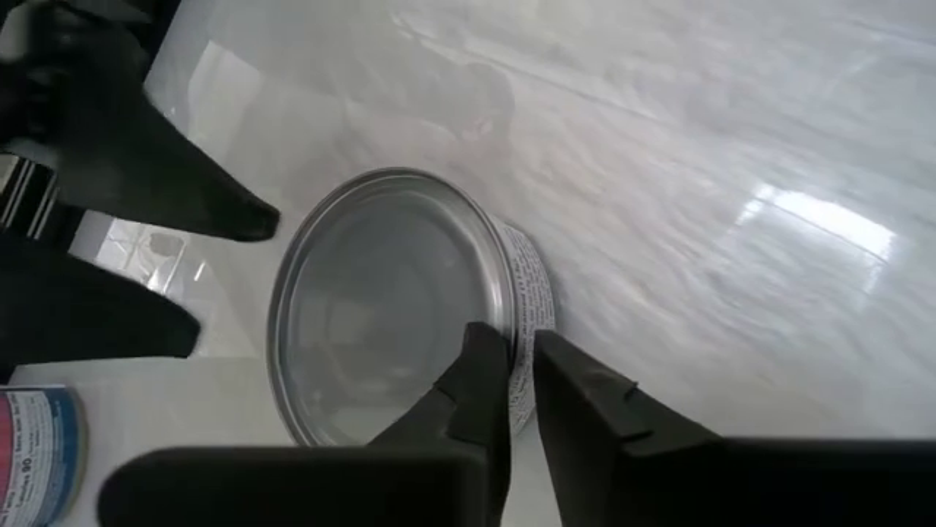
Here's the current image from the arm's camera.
How far should you strafe to line up with the metal can @ (407, 265)? Answer in cm.

2.9 centimetres to the left

How far to go forward till I'm level with the metal can @ (407, 265)? Answer in cm.

2.6 centimetres

vertical offset of the metal can @ (407, 265) from the tool axis in the gripper's frame? Answer in cm.

1.0 centimetres up

